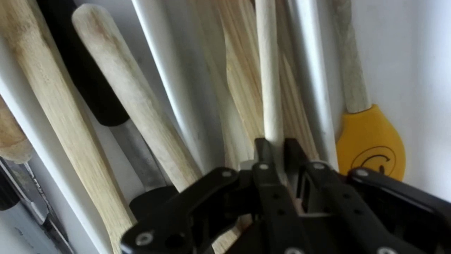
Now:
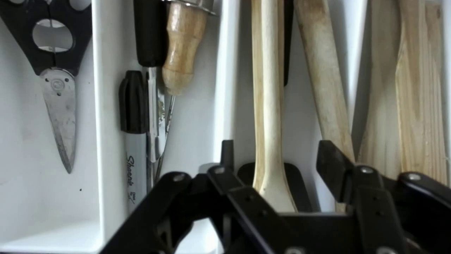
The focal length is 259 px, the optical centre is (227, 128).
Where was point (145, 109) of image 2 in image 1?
[3, 183]
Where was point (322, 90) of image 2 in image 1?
[144, 129]
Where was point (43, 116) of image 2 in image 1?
out of view
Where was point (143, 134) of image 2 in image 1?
[17, 205]
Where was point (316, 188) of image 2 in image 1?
hidden
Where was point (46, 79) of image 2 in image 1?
out of view
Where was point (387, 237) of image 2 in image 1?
on the gripper
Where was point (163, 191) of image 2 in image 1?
on the gripper
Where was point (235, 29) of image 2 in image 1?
[14, 98]
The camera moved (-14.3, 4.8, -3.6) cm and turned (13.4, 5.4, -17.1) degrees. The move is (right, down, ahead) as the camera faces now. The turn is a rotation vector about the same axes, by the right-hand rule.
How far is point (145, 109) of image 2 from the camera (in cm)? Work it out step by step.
Match in image 1: (3, 183)
Lens distortion: small
Corrected for the turn = (3, 183) rotated by (-13.4, -5.4, 17.1) degrees = (-74, 173)
Disparity in x = -74 − 145 = -219 px
Pixels from centre = -74 − 227 = -301 px
Depth = (focal length × move right − pixels from centre × move ahead) / disparity = (259 × (-14.3) − (-301) × (-3.6)) / (-219) = (-3703.7 − 1083.6) / (-219) = -4787.3 / (-219) = 21.9 cm
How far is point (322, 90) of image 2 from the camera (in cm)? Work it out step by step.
Match in image 1: (144, 129)
Lens distortion: small
Corrected for the turn = (144, 129) rotated by (-13.4, -5.4, 17.1) degrees = (109, 161)
Disparity in x = 109 − 322 = -213 px
Pixels from centre = 109 − 227 = -118 px
Depth = (focal length × move right − pixels from centre × move ahead) / disparity = (259 × (-14.3) − (-118) × (-3.6)) / (-213) = (-3703.7 − 424.8) / (-213) = -4128.5 / (-213) = 19.4 cm
